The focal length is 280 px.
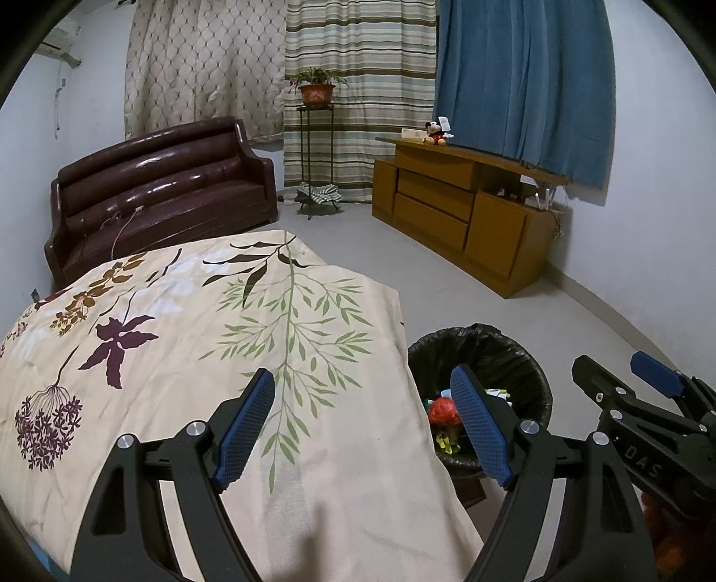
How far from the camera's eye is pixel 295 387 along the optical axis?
218mm

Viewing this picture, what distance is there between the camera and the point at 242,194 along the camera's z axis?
5.817 feet

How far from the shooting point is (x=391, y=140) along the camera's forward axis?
1.628 m

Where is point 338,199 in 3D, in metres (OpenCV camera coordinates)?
(-0.201, -0.850, 2.188)

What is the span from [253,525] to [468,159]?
1488mm

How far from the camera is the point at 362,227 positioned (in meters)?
2.037

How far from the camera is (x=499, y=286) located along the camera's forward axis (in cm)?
135.6

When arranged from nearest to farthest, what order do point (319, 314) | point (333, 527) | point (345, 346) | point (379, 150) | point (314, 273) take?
point (333, 527)
point (345, 346)
point (319, 314)
point (314, 273)
point (379, 150)

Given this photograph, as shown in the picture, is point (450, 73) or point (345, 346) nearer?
point (345, 346)

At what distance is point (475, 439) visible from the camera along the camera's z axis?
8.3 cm

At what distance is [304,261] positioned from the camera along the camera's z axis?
17.28 inches

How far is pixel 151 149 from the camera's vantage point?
1.512m

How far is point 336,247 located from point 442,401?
4.905ft

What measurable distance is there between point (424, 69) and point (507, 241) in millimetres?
1715

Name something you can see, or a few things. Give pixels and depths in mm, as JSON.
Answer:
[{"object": "bin", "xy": [515, 358], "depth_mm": 393}]

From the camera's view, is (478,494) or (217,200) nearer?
(478,494)

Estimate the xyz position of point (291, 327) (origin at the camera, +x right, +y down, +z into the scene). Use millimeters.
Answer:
(-72, 27, 277)

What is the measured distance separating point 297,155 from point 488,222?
182.7 cm
